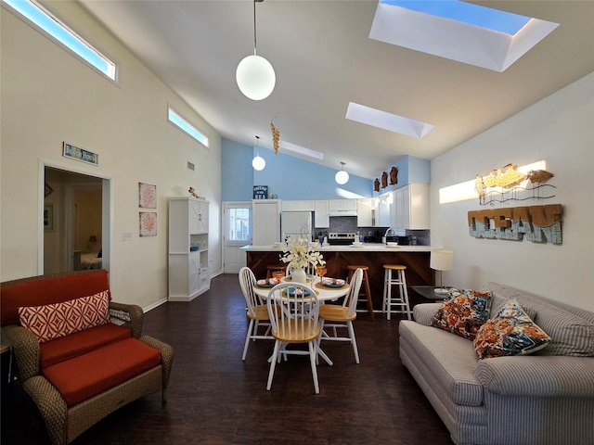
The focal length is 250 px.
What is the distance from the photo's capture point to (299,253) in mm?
2680

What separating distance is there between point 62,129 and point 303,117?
122 inches

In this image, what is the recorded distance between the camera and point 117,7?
116 inches

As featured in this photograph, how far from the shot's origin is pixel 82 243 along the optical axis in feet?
18.5

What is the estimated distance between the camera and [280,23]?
2291 mm

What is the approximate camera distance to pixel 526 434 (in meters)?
1.52

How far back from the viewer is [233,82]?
3.81 meters

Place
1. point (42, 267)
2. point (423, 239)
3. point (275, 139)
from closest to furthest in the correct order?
1. point (42, 267)
2. point (275, 139)
3. point (423, 239)

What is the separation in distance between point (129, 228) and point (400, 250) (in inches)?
168

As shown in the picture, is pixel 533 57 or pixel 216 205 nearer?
pixel 533 57

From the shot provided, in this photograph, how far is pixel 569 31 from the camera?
5.02 feet

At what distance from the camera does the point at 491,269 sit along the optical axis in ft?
9.37

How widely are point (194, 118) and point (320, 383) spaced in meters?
5.94

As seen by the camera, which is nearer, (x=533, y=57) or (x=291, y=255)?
(x=533, y=57)

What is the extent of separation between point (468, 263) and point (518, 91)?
2089 millimetres

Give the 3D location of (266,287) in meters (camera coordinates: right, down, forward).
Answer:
(-0.33, 0.71, 2.70)

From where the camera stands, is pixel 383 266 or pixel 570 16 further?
pixel 383 266

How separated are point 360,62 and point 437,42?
25.5 inches

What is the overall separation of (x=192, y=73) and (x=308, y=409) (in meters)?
4.65

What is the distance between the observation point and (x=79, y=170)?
301 centimetres

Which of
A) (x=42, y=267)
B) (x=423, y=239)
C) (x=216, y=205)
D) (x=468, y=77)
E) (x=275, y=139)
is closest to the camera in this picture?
(x=468, y=77)

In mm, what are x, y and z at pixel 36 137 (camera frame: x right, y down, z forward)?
(-2628, -857, 2525)

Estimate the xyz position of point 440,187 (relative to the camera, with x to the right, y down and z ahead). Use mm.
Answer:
(2331, -566, 4066)
